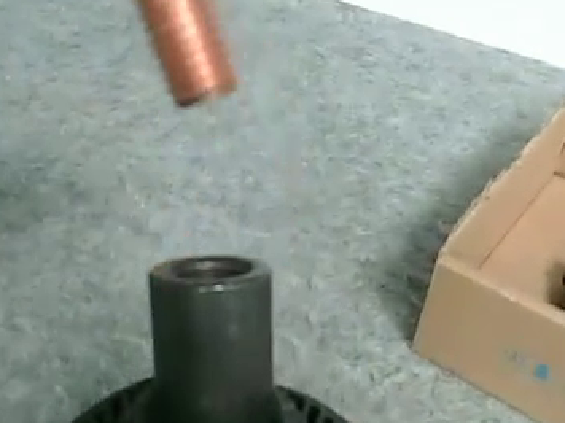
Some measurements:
Query: Camera distance of the sleeve at pixel [210, 358] in mm? Roughly is fine.
Result: 106
Query: What is the depth value of point [487, 291] in mm? Roughly is fine.
Result: 237
Query: Point [116, 196] closer than point [478, 401]? Write 1 for yes and 0 for no.
Result: 0
Query: ok so point [503, 32] and point [56, 325], which one is further away from the camera in this shot
Result: point [503, 32]
Query: What's the distance from my viewpoint to point [490, 317] in mm? Roughly is fine.
Result: 242
Query: Give me the range from the camera to point [64, 331]. (in mm) Roughly is fine.
Result: 272
